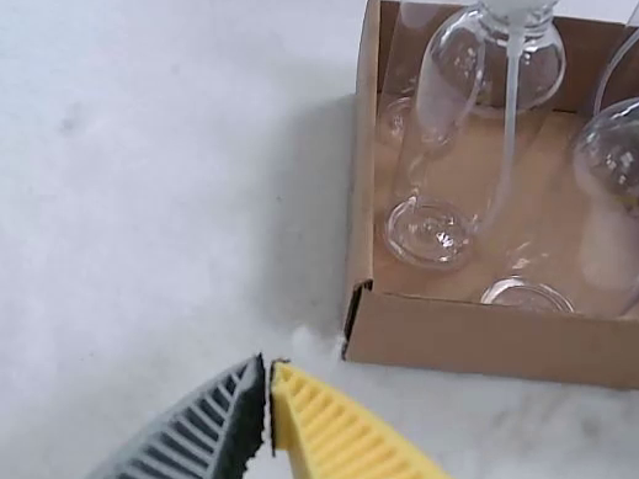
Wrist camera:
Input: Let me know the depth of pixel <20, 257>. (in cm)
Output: The depth of pixel <20, 257> is 26.9 cm.
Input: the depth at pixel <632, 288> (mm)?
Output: In this image, the depth of pixel <632, 288> is roughly 251 mm.
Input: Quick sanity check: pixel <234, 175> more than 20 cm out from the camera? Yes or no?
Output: Yes.
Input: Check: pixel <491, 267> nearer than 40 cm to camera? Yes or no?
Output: Yes.
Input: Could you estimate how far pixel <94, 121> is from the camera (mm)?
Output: The camera is separated from pixel <94, 121> by 323 mm.
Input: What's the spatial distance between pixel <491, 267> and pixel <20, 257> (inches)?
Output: Measured in 3D, the distance from pixel <491, 267> to pixel <20, 257> is 9.3 in.
